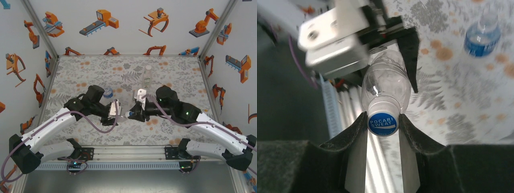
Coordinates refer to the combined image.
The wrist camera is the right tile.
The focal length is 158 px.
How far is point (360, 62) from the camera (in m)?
0.117
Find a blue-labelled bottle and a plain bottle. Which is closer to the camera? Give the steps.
Blue-labelled bottle: pixel (482, 38), depth ≈ 31.0 cm
Plain bottle: pixel (385, 84), depth ≈ 16.8 cm
Compare the depths: 16.8 < 31.0
Answer: plain bottle
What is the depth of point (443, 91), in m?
0.417
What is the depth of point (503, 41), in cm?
42.1
